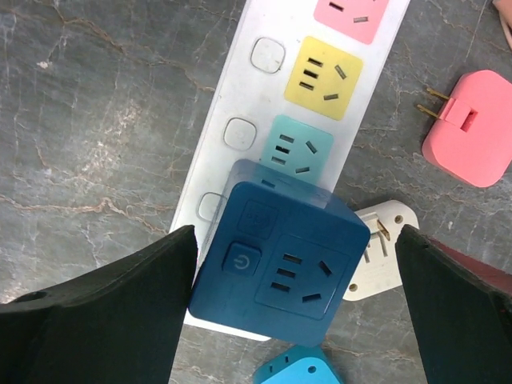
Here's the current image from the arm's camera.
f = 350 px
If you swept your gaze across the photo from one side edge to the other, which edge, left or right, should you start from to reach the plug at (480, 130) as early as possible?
Right

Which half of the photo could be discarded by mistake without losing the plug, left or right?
Left

